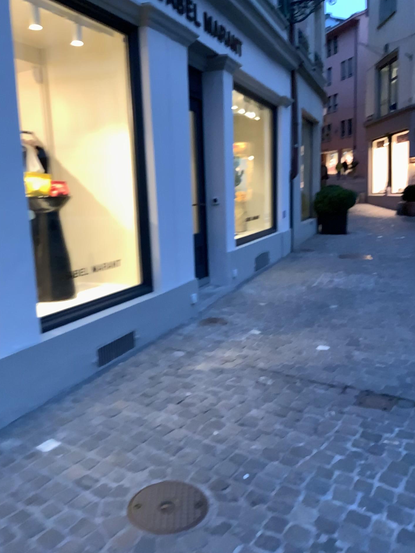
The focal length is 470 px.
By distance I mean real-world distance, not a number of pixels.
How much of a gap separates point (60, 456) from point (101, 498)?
0.41m

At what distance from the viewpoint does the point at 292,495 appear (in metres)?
1.99

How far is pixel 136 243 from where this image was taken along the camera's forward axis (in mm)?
4112

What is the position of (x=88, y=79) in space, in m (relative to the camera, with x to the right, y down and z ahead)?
(-1.03, -1.71, 4.05)

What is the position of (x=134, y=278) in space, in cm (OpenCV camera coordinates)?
(-66, 2, 424)

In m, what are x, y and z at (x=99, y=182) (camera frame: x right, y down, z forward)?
(-0.97, -0.84, 4.19)

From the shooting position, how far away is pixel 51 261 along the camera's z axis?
11.8ft

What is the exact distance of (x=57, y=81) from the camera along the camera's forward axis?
416 centimetres

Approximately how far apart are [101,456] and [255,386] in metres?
1.12

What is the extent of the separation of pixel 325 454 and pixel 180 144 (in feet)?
9.86

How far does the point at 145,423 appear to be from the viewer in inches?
103

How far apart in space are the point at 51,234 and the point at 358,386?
2.45 m

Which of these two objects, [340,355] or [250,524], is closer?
[250,524]

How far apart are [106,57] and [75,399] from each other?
2826 mm

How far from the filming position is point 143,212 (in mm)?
4053

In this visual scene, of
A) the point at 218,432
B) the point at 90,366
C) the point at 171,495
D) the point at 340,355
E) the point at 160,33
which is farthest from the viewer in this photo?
the point at 160,33

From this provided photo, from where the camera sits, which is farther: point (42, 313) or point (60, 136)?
point (60, 136)

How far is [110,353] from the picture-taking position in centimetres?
350

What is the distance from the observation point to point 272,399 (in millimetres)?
2861

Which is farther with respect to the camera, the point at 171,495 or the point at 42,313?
the point at 42,313

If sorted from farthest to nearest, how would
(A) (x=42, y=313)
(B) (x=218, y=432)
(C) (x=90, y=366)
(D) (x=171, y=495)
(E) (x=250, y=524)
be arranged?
(C) (x=90, y=366)
(A) (x=42, y=313)
(B) (x=218, y=432)
(D) (x=171, y=495)
(E) (x=250, y=524)

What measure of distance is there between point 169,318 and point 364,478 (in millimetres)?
2382

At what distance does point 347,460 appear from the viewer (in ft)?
7.29
